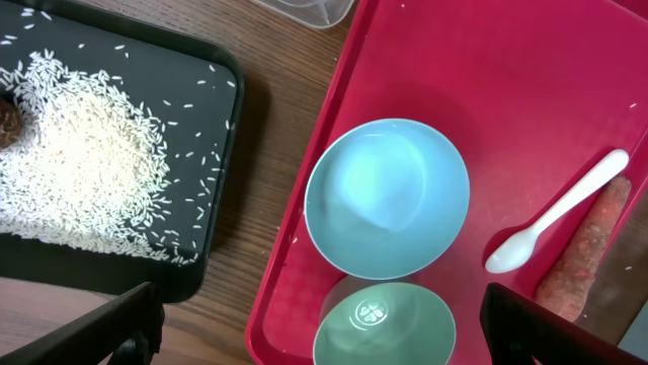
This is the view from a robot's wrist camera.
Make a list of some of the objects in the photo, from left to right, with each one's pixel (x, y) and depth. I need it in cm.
1. black tray: [34, 261]; 24.4 cm
2. white rice pile: [87, 167]; 23.8 cm
3. light blue bowl: [389, 197]; 27.9 cm
4. green bowl: [391, 322]; 31.6 cm
5. white plastic spoon: [515, 250]; 30.1 cm
6. red tray: [531, 95]; 27.2 cm
7. brown sausage: [564, 289]; 29.6 cm

